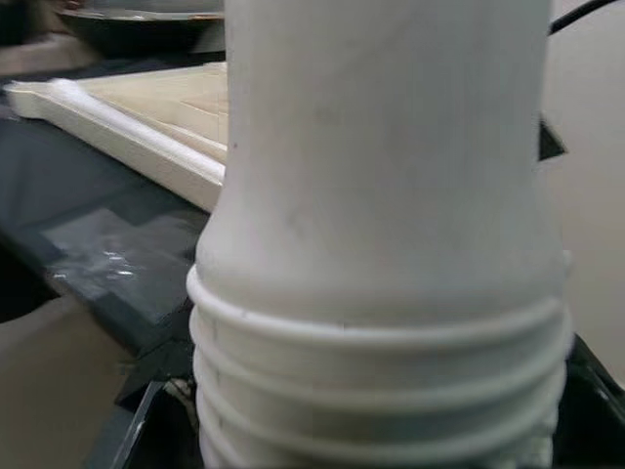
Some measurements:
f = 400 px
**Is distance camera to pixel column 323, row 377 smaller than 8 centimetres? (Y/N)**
Y

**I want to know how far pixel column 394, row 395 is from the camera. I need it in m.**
0.052 metres

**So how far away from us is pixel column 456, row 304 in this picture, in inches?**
2.1 inches

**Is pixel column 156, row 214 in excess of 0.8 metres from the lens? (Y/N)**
N

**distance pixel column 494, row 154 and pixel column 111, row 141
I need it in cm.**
49.4 centimetres

